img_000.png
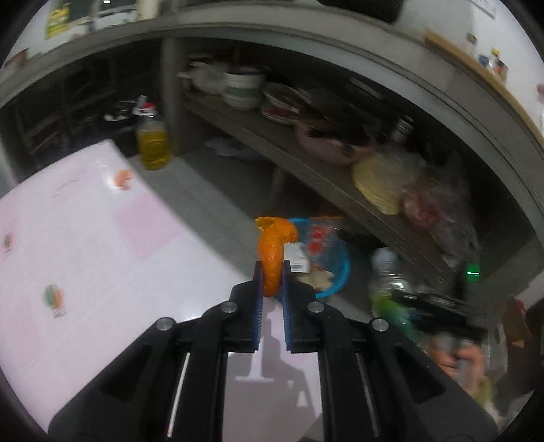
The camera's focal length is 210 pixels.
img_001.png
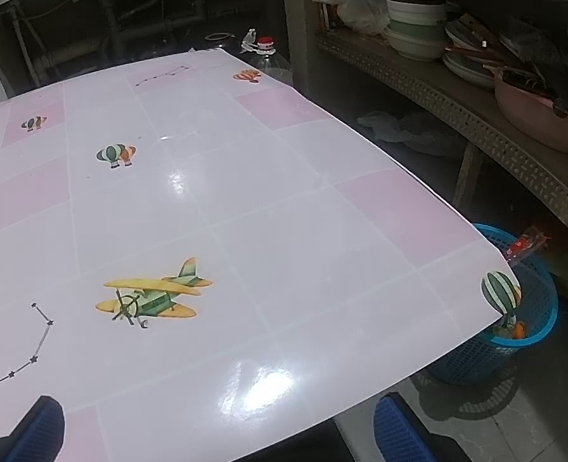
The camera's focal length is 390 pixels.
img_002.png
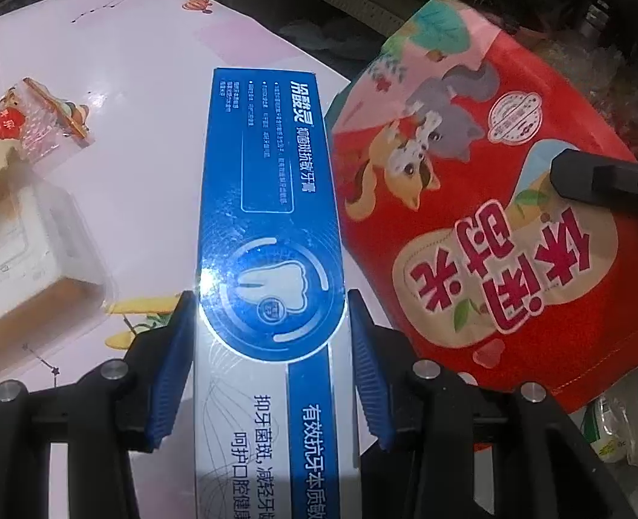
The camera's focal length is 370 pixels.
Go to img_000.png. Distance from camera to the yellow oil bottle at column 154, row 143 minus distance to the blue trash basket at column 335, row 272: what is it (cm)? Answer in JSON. {"answer_cm": 27.3}
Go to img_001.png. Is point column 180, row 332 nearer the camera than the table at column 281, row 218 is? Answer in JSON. {"answer": true}
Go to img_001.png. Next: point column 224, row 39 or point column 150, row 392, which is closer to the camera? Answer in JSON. {"answer": "point column 150, row 392"}
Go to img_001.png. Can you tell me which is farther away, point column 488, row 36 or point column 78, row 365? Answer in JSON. {"answer": "point column 488, row 36"}
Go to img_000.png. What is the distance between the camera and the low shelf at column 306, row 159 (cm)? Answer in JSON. {"answer_cm": 58.6}
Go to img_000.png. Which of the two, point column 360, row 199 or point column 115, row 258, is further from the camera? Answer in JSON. {"answer": "point column 360, row 199"}
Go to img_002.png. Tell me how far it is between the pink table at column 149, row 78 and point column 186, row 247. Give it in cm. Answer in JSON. {"answer_cm": 16.9}
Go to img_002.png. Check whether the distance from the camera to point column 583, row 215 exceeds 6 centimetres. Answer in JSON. {"answer": true}
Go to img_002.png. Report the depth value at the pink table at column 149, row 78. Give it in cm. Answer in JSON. {"answer_cm": 25.8}
